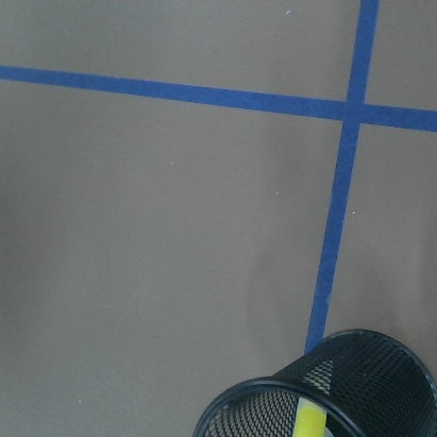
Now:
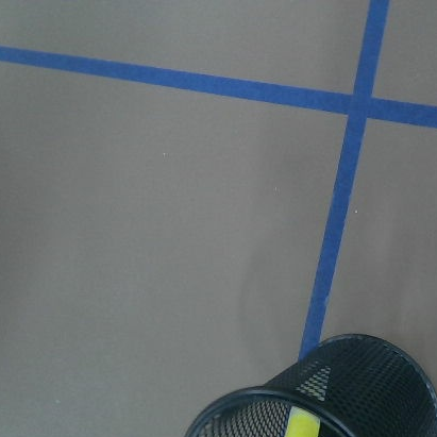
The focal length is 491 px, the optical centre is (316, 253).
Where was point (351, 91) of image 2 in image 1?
[344, 99]
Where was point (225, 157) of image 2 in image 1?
[229, 165]
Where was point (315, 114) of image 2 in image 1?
[311, 121]
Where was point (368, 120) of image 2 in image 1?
[362, 125]
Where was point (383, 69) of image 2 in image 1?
[374, 76]
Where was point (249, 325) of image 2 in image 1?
[256, 324]
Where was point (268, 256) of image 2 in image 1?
[272, 258]
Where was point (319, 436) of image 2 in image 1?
[326, 425]
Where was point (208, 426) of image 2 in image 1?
[218, 417]
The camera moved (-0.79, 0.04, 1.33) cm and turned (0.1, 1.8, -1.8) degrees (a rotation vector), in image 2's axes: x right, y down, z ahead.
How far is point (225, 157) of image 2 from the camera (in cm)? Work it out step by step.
Match in image 1: (229, 165)
Lens distortion: small
Without the rotation = (229, 165) rotated by (-0.1, -1.8, 1.8) degrees = (216, 162)
Shift in x = 216 - 225 = -9 px, too small to triangulate
Estimated depth ≈ 28.1 cm
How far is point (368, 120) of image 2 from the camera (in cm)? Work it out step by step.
Match in image 1: (362, 125)
Lens distortion: small
Without the rotation = (362, 125) rotated by (-0.1, -1.8, 1.8) degrees = (350, 128)
Shift in x = 350 - 368 = -18 px
Pixels from centre = 350 - 316 = 34 px
Depth = (focal length · move right - pixels from centre · move ahead) / shift = (491 · (-0.79) - 34 · 1.33) / (-18) = (-387.89 - 45.22) / (-18) = -433.11 / (-18) = 24.1 cm
